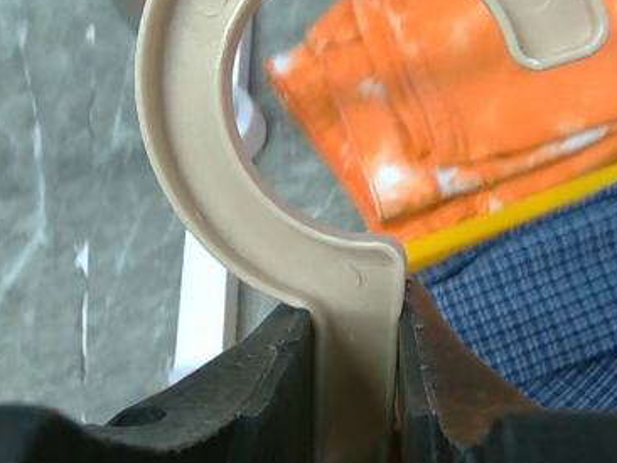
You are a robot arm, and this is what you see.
A string stretched from the spot at x=54, y=229 to the rounded hook at x=218, y=0 would measure 39.4 centimeters.
The rounded hook at x=218, y=0 lies at roughly 11.1 centimeters from the camera.
Looking through the camera, the spot at x=107, y=265 is about 45.1 centimeters away.
Measured point to point, the spot at x=41, y=271 and the spot at x=493, y=261 are 29.9 centimeters apart.
The distance between the lens and the spot at x=407, y=54 is 43.5 centimeters.
Measured from the camera, the spot at x=41, y=271 is 45.9 centimeters away.
The estimated depth of the spot at x=493, y=261 from the camera is 33.3 centimeters.
Measured from the camera, the spot at x=402, y=167 is 39.8 centimeters away.
